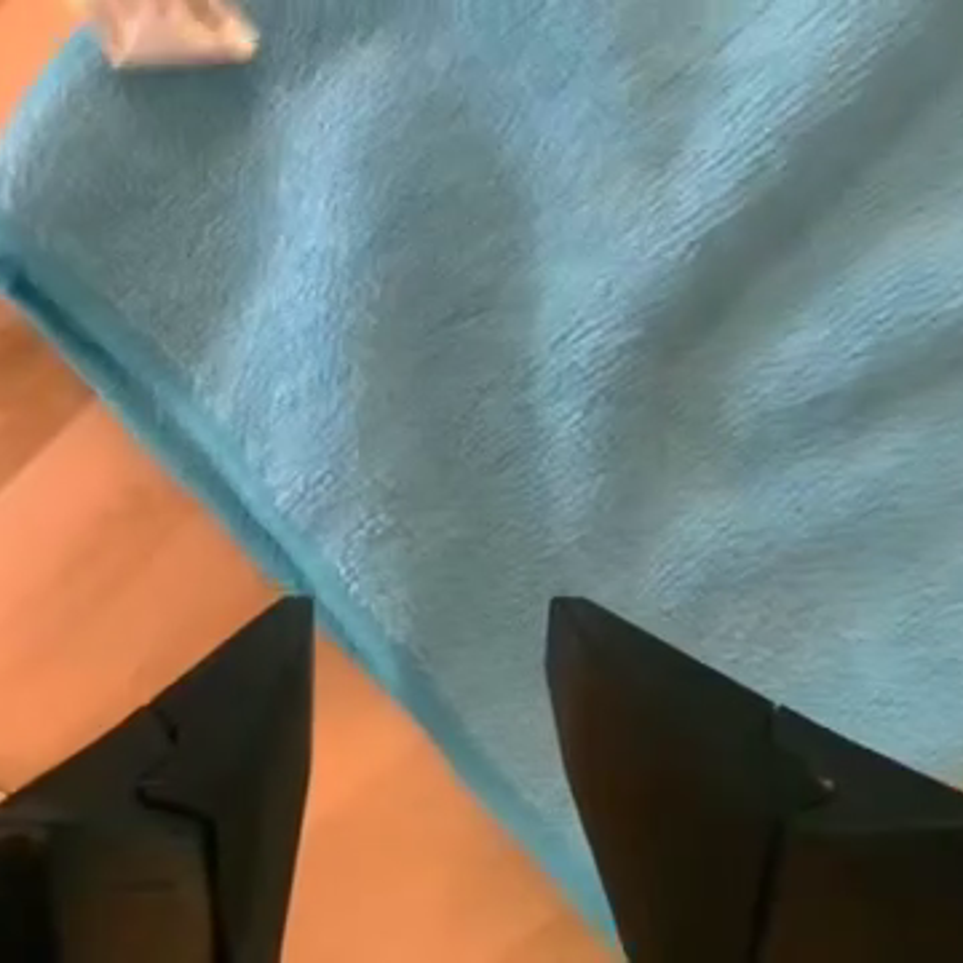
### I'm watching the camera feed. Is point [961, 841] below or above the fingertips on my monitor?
below

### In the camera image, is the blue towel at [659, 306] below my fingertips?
nope

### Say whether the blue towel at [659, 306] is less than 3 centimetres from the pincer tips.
nope

